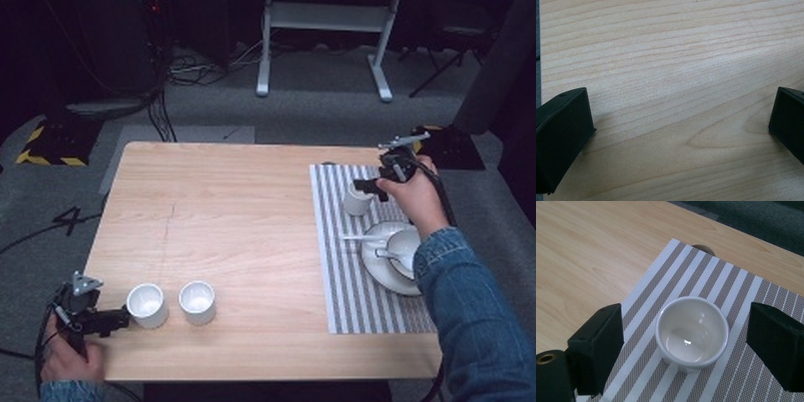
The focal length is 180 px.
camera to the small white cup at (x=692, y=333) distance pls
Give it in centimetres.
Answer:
About 20.0 centimetres.
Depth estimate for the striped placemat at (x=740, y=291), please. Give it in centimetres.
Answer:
About 25.2 centimetres.
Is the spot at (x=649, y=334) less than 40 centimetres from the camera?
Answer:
Yes.
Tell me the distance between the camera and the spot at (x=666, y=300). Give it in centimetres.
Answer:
About 24.4 centimetres.
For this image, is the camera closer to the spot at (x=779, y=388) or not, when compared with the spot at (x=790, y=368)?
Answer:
No.
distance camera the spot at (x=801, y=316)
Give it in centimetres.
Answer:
About 23.7 centimetres.
